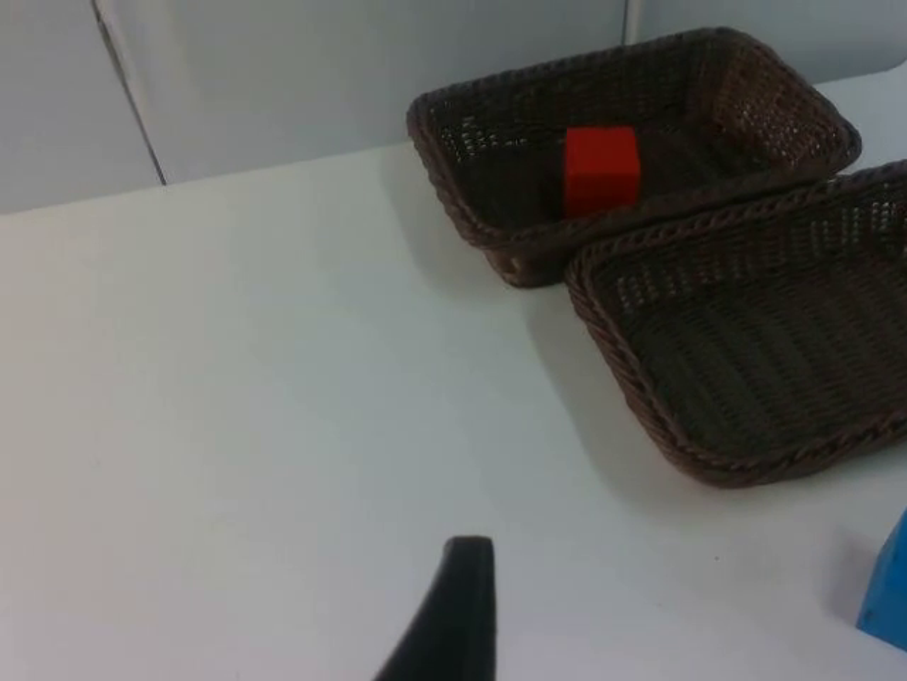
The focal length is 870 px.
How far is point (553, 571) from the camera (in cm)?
47.8
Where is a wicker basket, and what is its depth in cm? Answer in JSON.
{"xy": [731, 126], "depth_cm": 70.3}
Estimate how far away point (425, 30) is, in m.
0.683
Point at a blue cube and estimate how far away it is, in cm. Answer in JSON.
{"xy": [883, 616], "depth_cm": 42.8}
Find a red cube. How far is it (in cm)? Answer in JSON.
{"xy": [600, 155], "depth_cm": 60.9}
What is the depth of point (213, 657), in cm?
45.6
